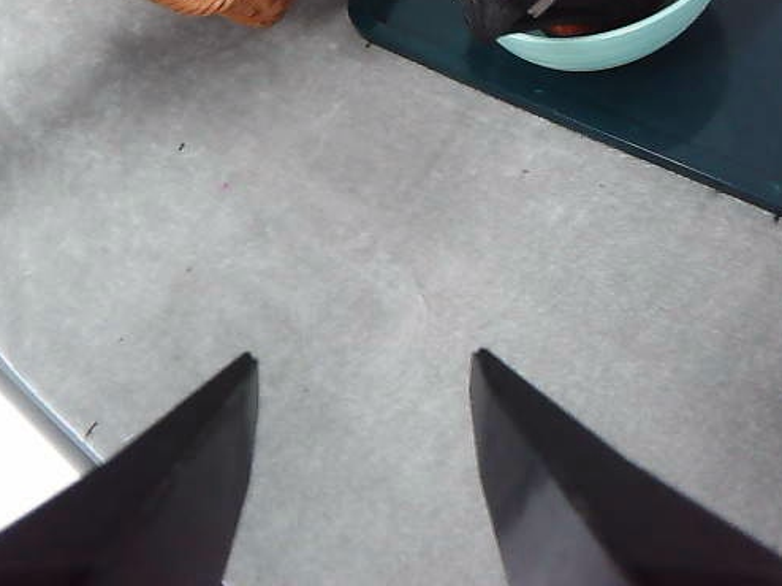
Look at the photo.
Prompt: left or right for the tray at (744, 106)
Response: right

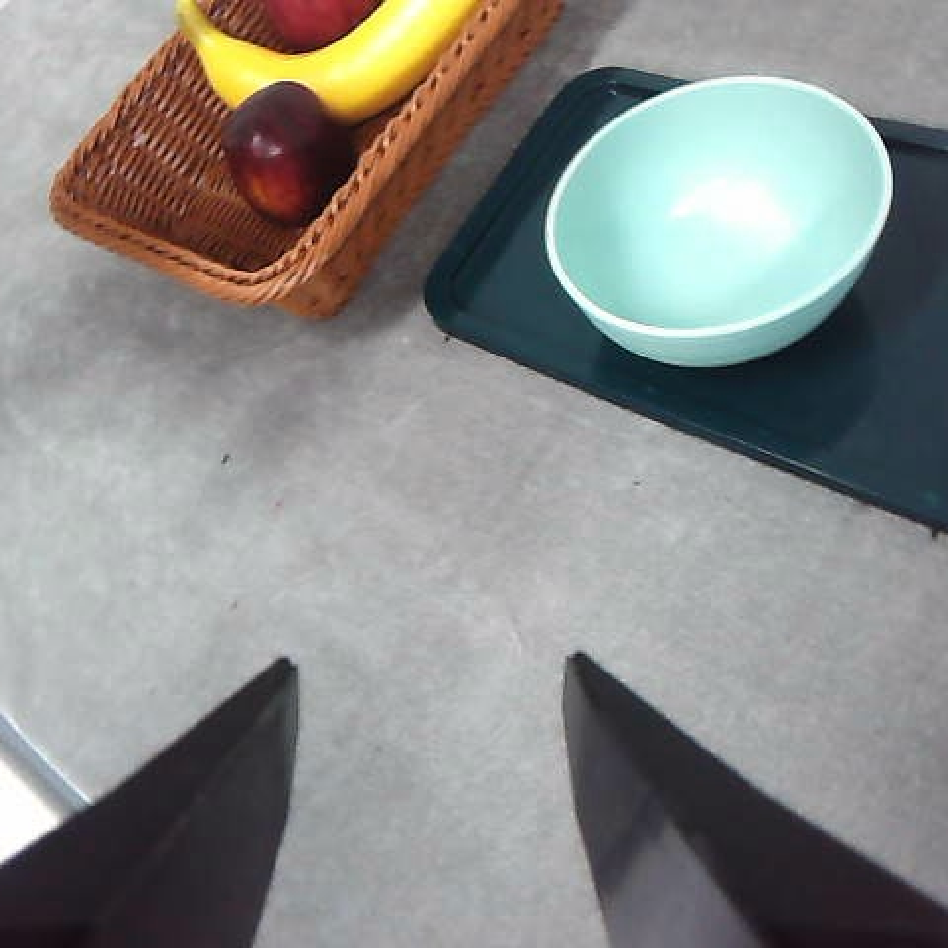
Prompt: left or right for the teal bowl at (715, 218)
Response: right

